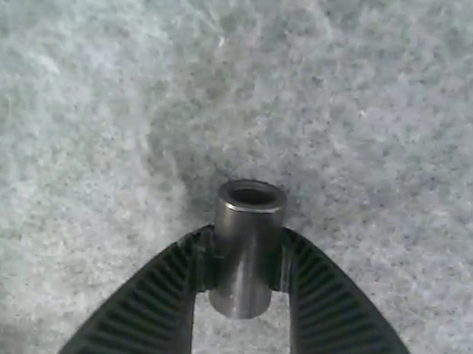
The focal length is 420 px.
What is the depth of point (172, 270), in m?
0.106
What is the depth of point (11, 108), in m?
0.120
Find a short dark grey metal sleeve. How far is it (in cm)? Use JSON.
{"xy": [250, 205], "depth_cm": 10.9}
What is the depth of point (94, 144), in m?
0.122
